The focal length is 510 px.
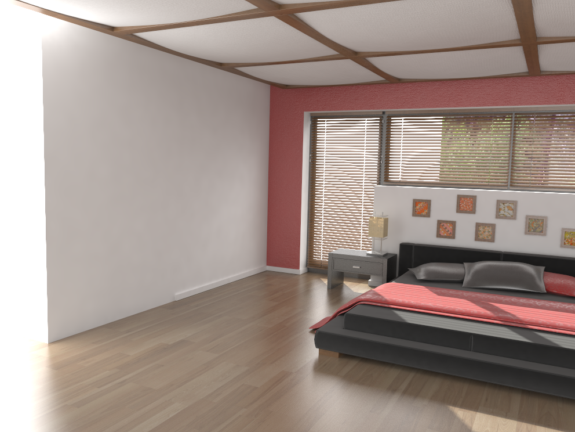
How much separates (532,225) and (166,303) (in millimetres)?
3858

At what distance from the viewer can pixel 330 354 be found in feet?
12.6

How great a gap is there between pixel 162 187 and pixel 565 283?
12.6 ft

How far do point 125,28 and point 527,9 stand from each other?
2711 mm

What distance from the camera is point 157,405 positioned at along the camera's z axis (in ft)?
9.83

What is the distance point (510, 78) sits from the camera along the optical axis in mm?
5424

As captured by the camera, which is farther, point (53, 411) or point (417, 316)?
point (417, 316)

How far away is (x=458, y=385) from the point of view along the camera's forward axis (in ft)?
11.0

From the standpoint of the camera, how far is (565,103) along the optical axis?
5.21 metres

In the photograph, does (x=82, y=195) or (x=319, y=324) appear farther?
(x=319, y=324)

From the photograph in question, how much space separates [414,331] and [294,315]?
4.85 ft

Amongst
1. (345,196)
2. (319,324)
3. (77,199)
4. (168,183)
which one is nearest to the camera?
(77,199)

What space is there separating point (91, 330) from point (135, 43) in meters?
2.52

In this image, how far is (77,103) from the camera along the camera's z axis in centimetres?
406

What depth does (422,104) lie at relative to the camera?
5.86m

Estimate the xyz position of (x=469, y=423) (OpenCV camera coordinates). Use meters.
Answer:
(1.02, 1.16, 2.87)

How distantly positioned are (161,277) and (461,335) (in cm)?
290

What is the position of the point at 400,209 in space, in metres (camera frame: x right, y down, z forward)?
(1.31, -0.08, 5.97)

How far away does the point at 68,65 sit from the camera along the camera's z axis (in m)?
3.96

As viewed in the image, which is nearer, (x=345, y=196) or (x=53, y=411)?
(x=53, y=411)

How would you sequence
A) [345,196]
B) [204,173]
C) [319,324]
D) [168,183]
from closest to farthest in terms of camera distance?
[319,324]
[168,183]
[204,173]
[345,196]

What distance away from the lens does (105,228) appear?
4.40m

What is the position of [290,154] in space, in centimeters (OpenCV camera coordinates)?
(3, -80, 668)
